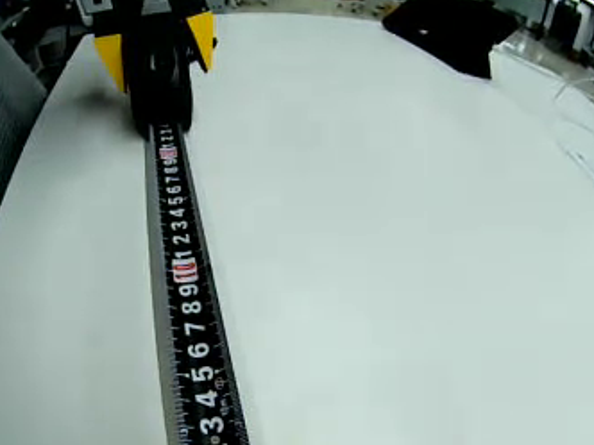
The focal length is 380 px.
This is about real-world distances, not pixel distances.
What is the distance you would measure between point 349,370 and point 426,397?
0.117 ft

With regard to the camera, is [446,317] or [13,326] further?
[446,317]

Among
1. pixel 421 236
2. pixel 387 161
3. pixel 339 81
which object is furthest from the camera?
pixel 339 81

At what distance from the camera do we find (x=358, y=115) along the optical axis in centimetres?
29.0

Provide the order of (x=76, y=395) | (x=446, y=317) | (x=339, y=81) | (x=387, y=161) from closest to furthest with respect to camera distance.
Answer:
(x=76, y=395) < (x=446, y=317) < (x=387, y=161) < (x=339, y=81)

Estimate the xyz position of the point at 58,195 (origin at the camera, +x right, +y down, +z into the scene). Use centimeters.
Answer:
(-14.0, -2.1, 19.4)

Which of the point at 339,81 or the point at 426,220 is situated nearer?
the point at 426,220

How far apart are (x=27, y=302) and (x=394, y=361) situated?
16.9cm

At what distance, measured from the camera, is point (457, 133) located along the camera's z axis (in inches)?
11.84

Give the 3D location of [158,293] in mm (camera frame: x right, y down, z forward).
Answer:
(-60, 30, 154)

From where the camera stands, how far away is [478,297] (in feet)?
0.589

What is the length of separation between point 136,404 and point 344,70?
0.342 metres

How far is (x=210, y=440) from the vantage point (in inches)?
4.27

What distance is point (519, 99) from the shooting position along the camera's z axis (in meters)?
0.419

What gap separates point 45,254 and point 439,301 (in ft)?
0.653

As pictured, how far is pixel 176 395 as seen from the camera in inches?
4.74

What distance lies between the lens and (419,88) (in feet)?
1.173

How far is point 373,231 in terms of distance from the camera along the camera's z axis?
0.200 m

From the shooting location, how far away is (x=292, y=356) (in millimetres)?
144

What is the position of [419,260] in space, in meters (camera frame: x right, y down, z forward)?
(0.064, 0.018, 0.191)

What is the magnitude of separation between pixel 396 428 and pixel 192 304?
0.097 meters

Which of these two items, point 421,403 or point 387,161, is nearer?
point 421,403

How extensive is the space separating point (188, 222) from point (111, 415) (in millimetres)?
100
